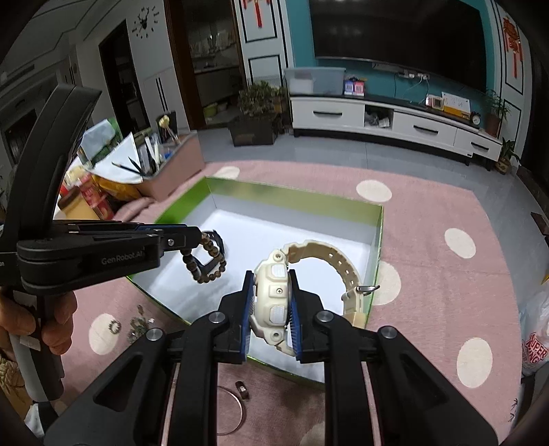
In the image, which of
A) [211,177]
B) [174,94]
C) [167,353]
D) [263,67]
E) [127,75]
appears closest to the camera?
[167,353]

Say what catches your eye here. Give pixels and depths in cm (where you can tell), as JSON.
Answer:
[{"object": "brown bead bracelet", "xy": [206, 261]}, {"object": "cream watch", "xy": [274, 295], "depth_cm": 10.3}]

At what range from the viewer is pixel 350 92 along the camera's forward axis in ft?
4.50

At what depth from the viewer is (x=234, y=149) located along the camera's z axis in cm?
174.1

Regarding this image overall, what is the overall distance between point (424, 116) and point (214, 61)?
3.73m

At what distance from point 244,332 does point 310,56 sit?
207.1 centimetres

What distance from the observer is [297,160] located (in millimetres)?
1446

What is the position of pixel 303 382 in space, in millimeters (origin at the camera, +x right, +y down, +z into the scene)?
(26, 132, 136)

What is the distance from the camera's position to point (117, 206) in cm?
44.4

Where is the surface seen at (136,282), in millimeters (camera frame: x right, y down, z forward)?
(-186, 82, 240)

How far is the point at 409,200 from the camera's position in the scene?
33.7cm

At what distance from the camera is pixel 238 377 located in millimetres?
172

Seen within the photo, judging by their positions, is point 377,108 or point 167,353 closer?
point 167,353

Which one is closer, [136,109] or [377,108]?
[377,108]

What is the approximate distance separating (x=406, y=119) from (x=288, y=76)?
98.8 cm

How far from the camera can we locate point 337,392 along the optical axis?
4.3 centimetres

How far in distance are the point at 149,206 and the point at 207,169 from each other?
0.17m

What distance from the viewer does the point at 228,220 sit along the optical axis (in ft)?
1.15
